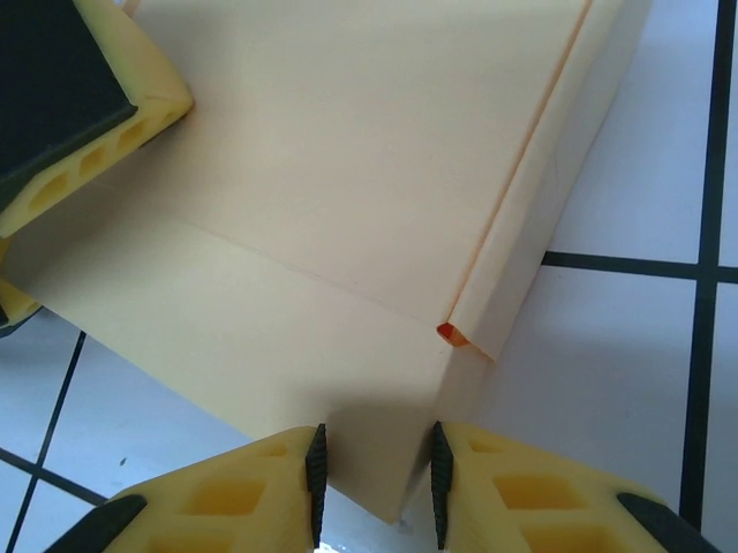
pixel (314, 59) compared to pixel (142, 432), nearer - Pixel (314, 59).
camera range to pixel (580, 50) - 8.7 cm.
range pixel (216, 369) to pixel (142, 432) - 7.1 cm.
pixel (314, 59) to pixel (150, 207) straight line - 5.8 cm.
